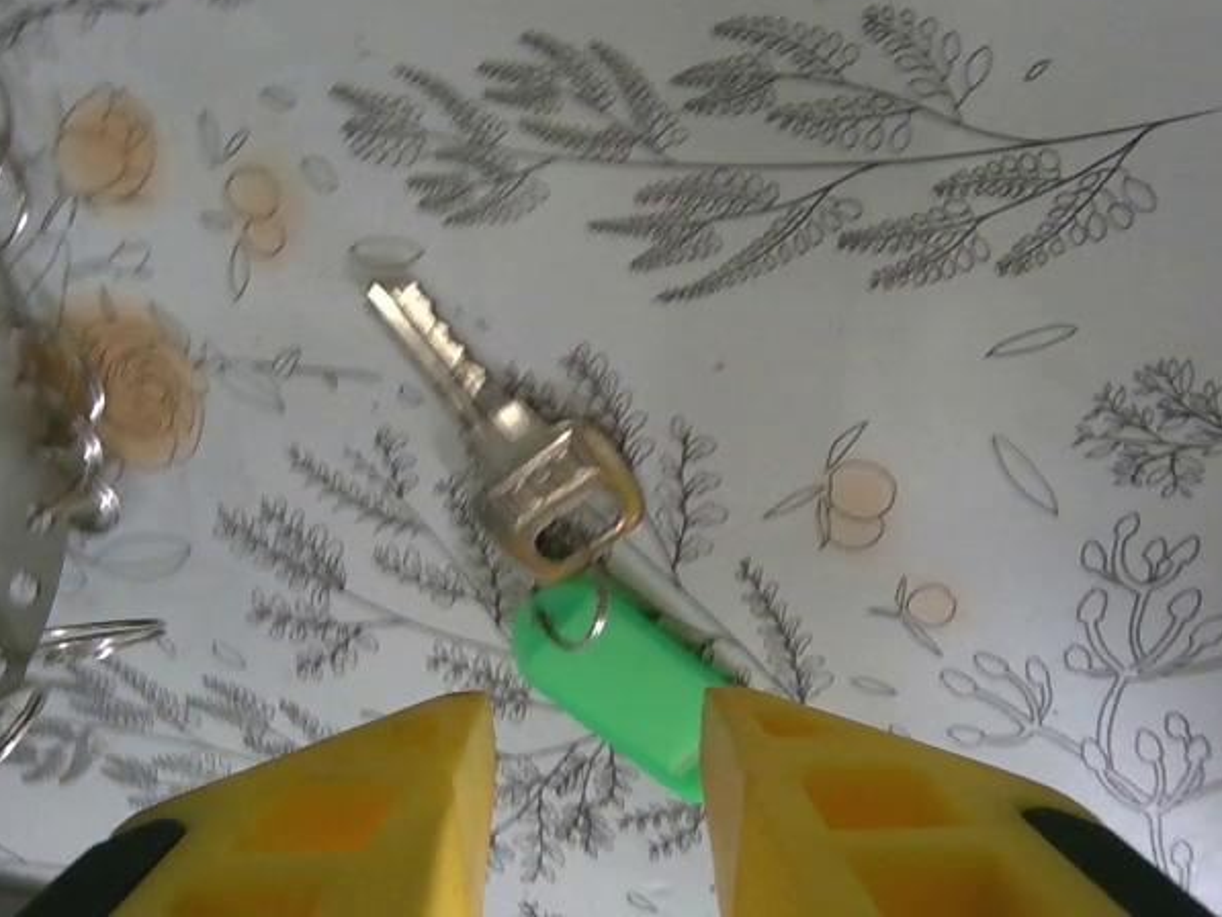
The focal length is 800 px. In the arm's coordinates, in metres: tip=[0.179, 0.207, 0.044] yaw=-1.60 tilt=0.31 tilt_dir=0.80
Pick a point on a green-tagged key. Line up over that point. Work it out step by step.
Green-tagged key: at (631, 686)
Where the gripper would land: (642, 613)
Gap right in the picture ≈ -0.002 m
Gap up in the picture ≈ -0.012 m
Picture right, in the arm's axes = (cos(yaw), sin(yaw)) = (cos(-1.60), sin(-1.60)) = (-0.029, -1.000)
Picture up, in the arm's axes = (-sin(yaw), cos(yaw)) = (1.000, -0.029)
Move = gap right · picture right + gap up · picture up = -0.002 · (-0.029, -1.000) + (-0.012) · (1.000, -0.029) = (-0.012, 0.002) m
Target = tip + move = (0.179, 0.207) + (-0.012, 0.002) = (0.167, 0.209) m
Length of the move = √((-0.012)² + 0.002²) = 0.012 m
Lined up already (within 0.02 m)? 0.012 < 0.02, so yes
